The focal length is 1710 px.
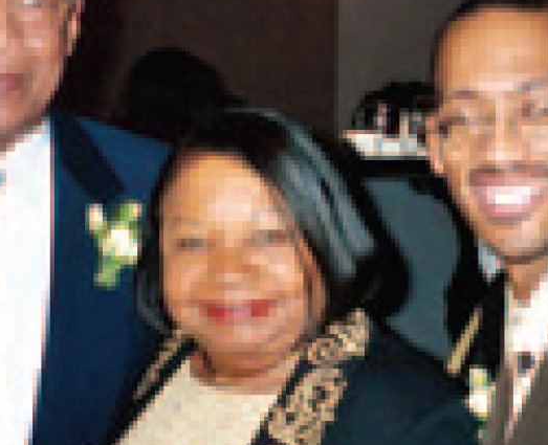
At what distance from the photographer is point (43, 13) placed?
1863 millimetres

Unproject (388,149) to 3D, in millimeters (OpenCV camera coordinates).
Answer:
(319, -205, 4793)

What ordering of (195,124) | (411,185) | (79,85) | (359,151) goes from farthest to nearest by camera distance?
1. (359,151)
2. (411,185)
3. (79,85)
4. (195,124)

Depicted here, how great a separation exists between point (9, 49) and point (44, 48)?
43 mm

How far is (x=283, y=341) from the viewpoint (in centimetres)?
164

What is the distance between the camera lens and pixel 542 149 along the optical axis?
4.95ft

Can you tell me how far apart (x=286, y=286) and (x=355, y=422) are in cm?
16

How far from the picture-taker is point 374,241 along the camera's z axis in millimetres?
1664

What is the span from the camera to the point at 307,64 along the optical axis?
11.1 meters

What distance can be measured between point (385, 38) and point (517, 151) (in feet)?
31.2

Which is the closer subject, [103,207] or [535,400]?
[535,400]

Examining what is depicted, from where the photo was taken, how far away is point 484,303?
1.84 m

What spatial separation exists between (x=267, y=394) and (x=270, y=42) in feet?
31.5

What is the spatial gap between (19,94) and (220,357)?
396 mm

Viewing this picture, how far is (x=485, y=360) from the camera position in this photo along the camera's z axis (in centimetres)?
182

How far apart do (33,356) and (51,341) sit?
3 centimetres

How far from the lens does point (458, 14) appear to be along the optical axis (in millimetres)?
1573

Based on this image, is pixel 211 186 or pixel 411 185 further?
pixel 411 185

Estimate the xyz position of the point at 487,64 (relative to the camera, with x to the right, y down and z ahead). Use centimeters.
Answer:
(19, -14, 151)

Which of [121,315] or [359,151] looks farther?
[359,151]

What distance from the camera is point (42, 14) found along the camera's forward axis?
73.3 inches

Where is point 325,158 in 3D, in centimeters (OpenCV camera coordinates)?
(5, -6, 166)

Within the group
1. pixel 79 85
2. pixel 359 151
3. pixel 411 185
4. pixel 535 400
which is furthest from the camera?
pixel 359 151
